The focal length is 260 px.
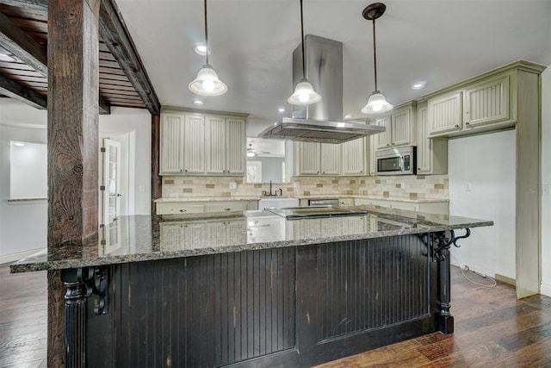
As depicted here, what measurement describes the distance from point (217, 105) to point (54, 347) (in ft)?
11.3

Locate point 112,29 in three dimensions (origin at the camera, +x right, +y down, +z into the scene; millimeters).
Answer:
(-1196, -1129, 1871)

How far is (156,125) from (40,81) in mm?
1408

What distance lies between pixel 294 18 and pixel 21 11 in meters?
2.00

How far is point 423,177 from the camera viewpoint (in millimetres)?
4008

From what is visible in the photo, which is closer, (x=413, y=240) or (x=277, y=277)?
(x=277, y=277)

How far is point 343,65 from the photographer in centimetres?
274

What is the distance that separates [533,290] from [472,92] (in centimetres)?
224

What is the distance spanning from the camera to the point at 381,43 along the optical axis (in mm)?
2287

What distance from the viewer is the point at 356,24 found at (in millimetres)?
2016

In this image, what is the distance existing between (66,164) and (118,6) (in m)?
1.31

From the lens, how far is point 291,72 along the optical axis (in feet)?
9.36

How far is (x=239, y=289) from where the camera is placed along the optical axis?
151 centimetres

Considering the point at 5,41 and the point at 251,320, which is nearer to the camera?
the point at 251,320

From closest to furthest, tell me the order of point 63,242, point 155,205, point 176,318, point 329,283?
point 63,242 < point 176,318 < point 329,283 < point 155,205

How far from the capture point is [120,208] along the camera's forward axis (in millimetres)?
4297

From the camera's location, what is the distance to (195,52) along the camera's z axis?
7.85 ft

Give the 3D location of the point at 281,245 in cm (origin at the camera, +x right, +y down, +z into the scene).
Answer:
(3, 29, 122)

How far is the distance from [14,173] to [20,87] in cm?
149

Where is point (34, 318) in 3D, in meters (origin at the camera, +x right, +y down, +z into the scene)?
(-2.14, 1.19, 2.27)

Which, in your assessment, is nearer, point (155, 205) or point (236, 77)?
point (236, 77)

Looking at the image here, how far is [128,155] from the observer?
420 cm

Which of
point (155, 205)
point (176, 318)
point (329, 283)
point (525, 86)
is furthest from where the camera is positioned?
point (155, 205)
